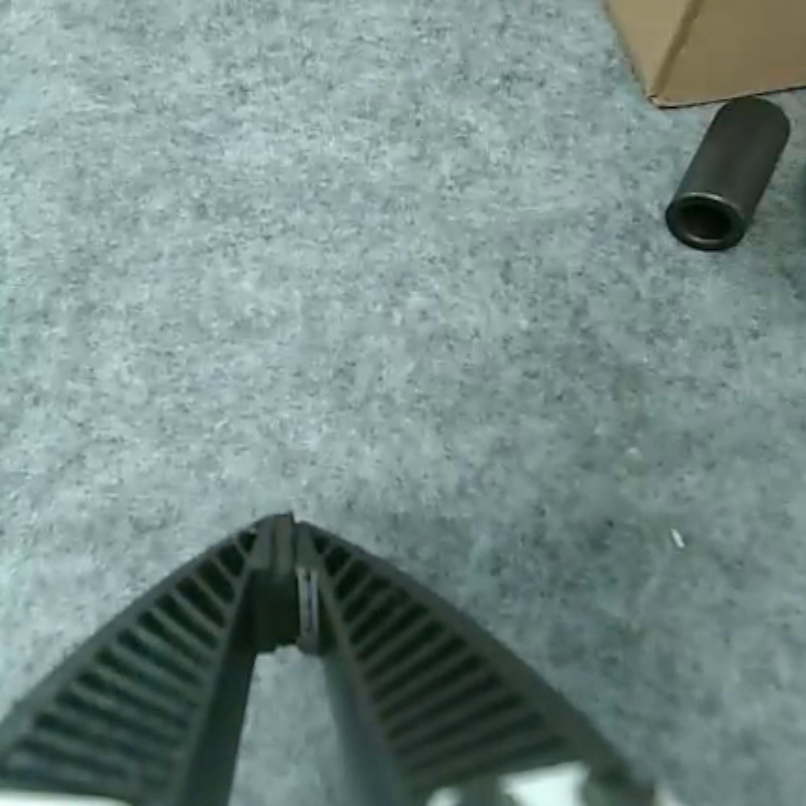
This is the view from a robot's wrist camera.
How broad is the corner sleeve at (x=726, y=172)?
around 1.7 cm

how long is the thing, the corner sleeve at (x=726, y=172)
around 3.9 cm

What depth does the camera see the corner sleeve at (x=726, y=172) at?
around 19.3 cm

